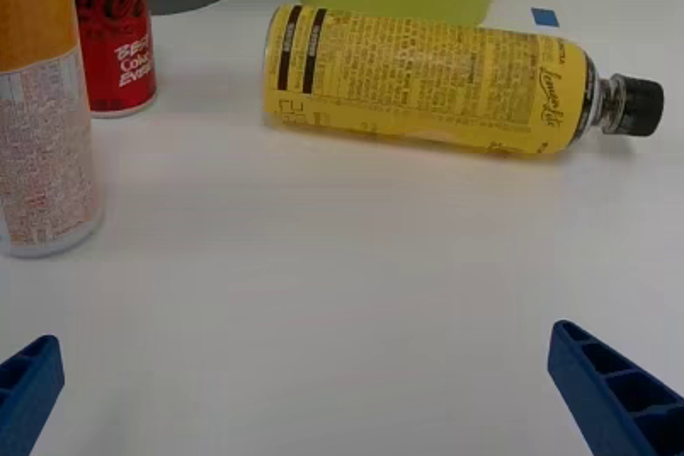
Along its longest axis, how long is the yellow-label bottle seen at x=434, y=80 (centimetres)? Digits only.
20.5
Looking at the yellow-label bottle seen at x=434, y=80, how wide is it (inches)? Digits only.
2.4
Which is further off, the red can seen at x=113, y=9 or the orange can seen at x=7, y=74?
red can
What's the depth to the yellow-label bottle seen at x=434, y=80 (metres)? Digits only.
0.334
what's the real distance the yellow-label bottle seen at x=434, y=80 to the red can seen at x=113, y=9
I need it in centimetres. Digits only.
16.8
